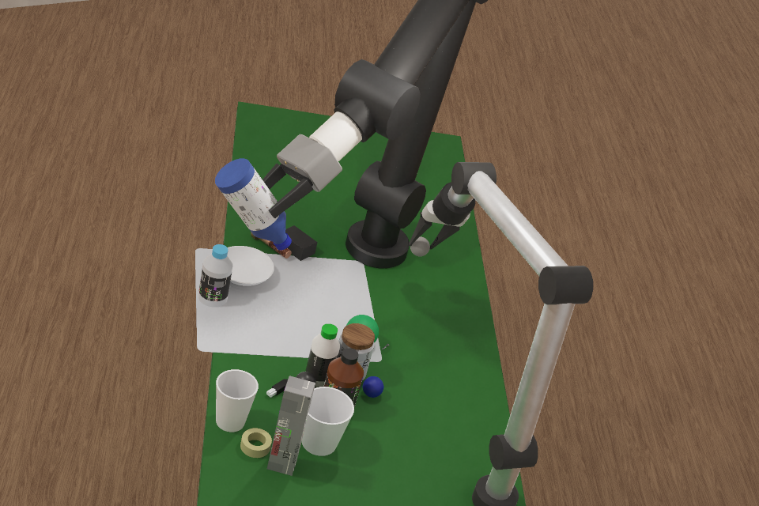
Distance (the bottle @ (216, 277), the box @ (290, 425)): 1.4 feet
the bottle @ (216, 277) range from camera: 7.6 feet
distance between the bowl @ (249, 266) and pixel (328, 350): 1.2 feet
the ball @ (421, 247) depth value: 7.9 feet
measured depth of pixel (237, 413): 6.8 feet
farther from camera (the box @ (290, 425) vs the bowl @ (249, 266)): the bowl
